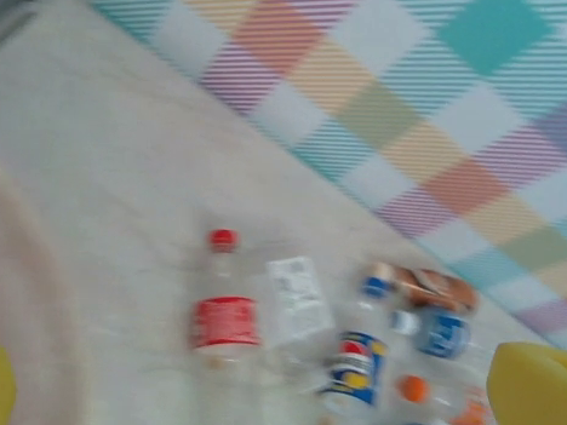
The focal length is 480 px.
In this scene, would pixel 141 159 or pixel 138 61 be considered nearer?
pixel 141 159

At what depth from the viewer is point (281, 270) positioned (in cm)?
53.3

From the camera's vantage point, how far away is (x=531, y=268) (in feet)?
2.645

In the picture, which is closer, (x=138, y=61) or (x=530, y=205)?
(x=138, y=61)

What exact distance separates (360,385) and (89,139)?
400 millimetres

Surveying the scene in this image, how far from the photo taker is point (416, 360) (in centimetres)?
68.4

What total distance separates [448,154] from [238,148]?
290 millimetres

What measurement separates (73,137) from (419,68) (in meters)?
0.413

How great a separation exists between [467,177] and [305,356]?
0.345 m

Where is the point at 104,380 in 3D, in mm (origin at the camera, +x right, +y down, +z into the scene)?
(-162, 152, 424)

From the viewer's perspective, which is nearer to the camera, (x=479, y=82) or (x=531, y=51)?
(x=531, y=51)

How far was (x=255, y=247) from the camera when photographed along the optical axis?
592 mm

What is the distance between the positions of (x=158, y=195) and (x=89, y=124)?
112mm

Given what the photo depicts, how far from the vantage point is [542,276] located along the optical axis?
2.684 feet

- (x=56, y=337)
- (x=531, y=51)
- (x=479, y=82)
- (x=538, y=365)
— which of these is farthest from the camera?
(x=479, y=82)

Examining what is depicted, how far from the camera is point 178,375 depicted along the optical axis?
0.469m

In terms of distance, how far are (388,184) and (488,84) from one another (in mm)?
212

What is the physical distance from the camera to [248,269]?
0.569 meters

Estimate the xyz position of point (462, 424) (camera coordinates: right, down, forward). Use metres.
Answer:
(0.225, 0.267, 0.629)

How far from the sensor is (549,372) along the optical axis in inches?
3.18

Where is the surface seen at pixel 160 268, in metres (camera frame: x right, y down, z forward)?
(-0.131, 0.059, 0.502)

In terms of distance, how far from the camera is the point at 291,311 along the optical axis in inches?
20.46

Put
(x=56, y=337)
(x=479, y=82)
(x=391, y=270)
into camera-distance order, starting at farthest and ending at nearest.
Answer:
(x=391, y=270) → (x=479, y=82) → (x=56, y=337)
